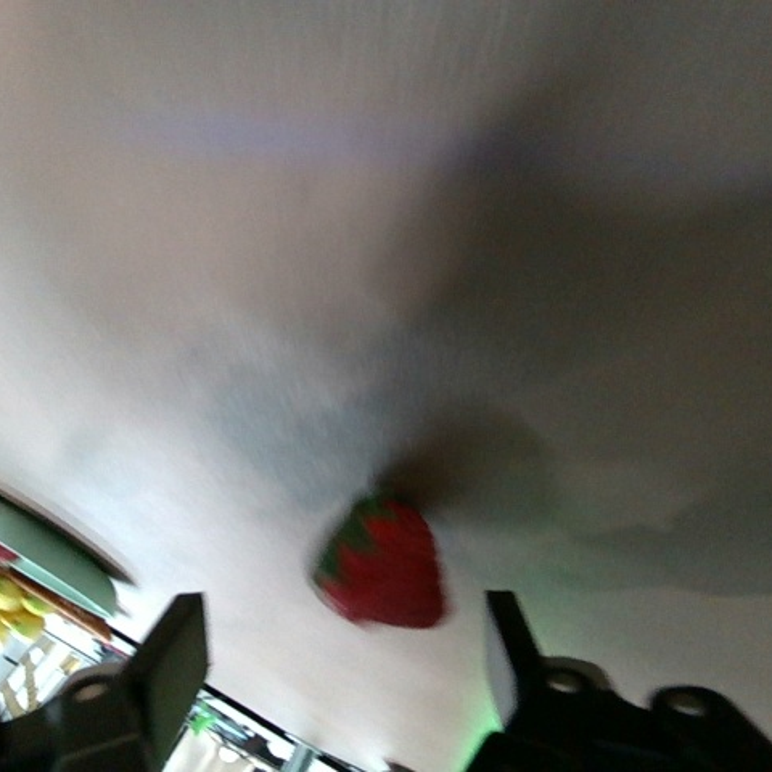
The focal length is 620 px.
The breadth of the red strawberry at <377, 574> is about 3.1 centimetres.
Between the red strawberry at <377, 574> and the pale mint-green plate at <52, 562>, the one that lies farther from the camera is the pale mint-green plate.
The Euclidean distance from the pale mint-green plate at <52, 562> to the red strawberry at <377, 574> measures 39.8 centimetres.
